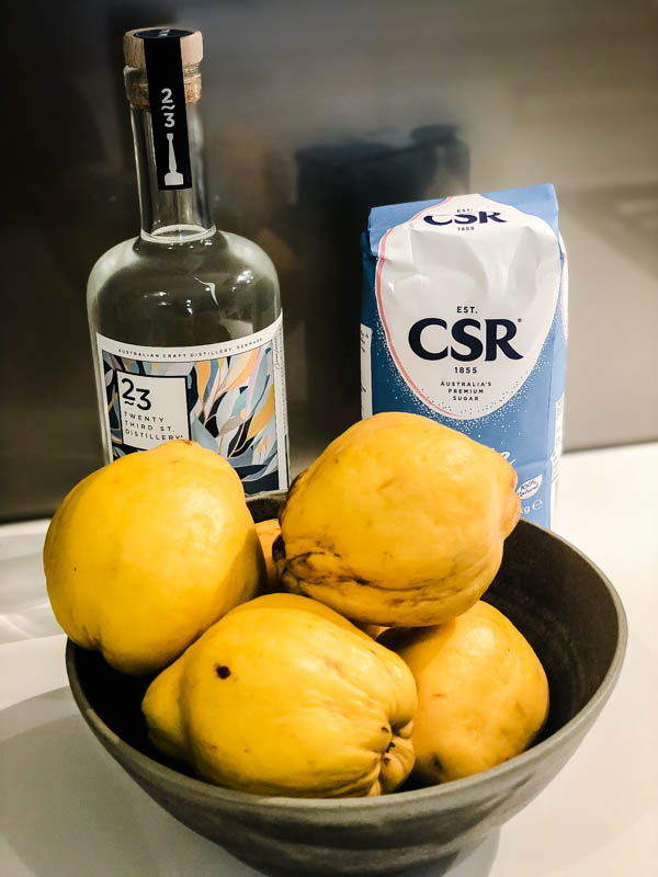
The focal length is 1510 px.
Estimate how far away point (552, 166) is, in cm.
80.1
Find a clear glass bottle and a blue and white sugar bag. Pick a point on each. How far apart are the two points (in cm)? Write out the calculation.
Clear glass bottle: at (185, 295), depth: about 71.2 cm
Blue and white sugar bag: at (473, 326), depth: about 71.3 cm
Difference across the image: about 13.6 cm
Depth difference = 71.3 - 71.2 = 0.1 cm
Total distance = sqrt(difference across the image^2 + depth difference^2) = sqrt(13.6^2 + 0.1^2) = 13.6 cm
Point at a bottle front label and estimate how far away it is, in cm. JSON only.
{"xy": [202, 400], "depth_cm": 70.3}
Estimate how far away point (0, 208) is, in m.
0.748
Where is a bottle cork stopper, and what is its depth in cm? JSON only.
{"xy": [162, 34], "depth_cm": 67.6}
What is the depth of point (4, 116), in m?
0.730
